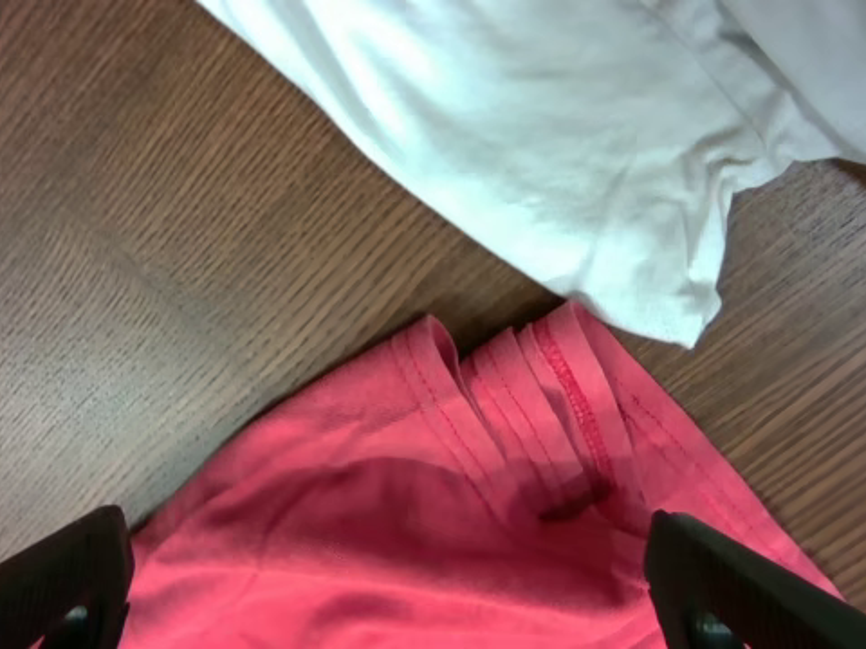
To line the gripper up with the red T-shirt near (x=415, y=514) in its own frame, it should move 5 millimetres to the right and 75 millimetres down.
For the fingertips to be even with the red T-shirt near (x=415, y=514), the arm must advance 87 millimetres.
